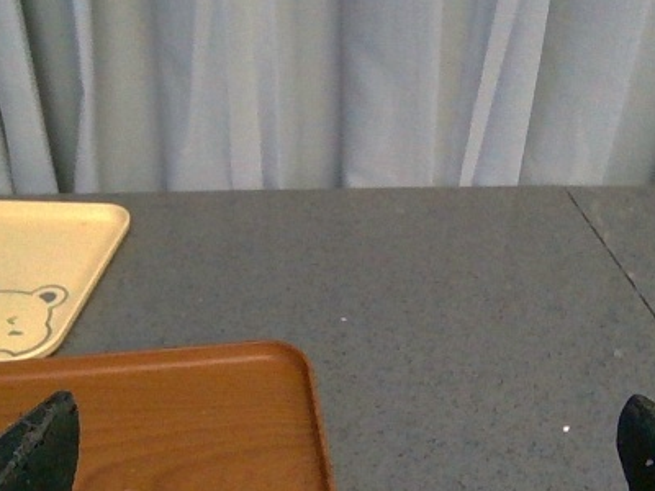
- camera-to-point column 120, row 192 distance: 69cm
- camera-to-point column 347, row 35 distance: 60cm
- camera-to-point column 198, row 468 distance: 38cm
- camera-to-point column 492, row 244 distance: 60cm
- camera-to-point column 234, row 303 distance: 52cm
- camera-to-point column 169, row 463 distance: 38cm
